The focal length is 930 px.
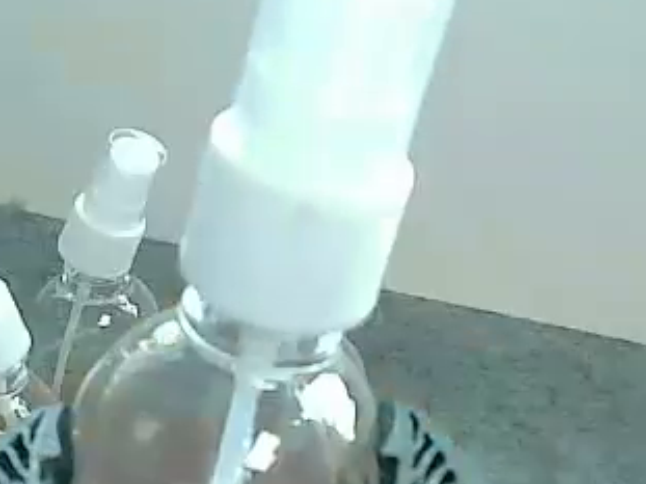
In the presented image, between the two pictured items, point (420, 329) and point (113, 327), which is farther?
point (420, 329)

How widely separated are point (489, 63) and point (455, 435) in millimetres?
172

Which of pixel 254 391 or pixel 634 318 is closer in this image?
pixel 254 391

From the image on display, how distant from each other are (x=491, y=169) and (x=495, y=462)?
149mm

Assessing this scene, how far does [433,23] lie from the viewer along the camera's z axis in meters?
0.089

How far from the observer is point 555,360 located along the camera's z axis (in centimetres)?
46.0

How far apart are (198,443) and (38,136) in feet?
1.413

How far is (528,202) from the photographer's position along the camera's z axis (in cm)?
46.8

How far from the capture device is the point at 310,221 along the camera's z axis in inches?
3.77

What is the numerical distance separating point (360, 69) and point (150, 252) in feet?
1.388

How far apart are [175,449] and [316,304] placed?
25 mm

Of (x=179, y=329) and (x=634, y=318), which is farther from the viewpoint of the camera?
(x=634, y=318)

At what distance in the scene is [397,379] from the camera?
0.428 metres

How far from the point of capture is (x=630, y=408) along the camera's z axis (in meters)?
0.434

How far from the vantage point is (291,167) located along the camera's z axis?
0.311 feet

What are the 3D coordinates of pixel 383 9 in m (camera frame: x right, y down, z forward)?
(0.005, -0.021, 0.086)

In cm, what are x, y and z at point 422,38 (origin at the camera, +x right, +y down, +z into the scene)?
(0.9, -1.9, 8.9)

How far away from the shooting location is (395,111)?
9.2 cm

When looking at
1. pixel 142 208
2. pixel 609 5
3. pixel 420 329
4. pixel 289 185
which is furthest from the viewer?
pixel 420 329

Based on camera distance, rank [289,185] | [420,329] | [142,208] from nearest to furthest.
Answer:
[289,185] → [142,208] → [420,329]

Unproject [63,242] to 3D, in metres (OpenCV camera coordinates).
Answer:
(-0.077, 0.000, 0.273)

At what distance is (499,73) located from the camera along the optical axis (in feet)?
1.460

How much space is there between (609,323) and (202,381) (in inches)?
16.24
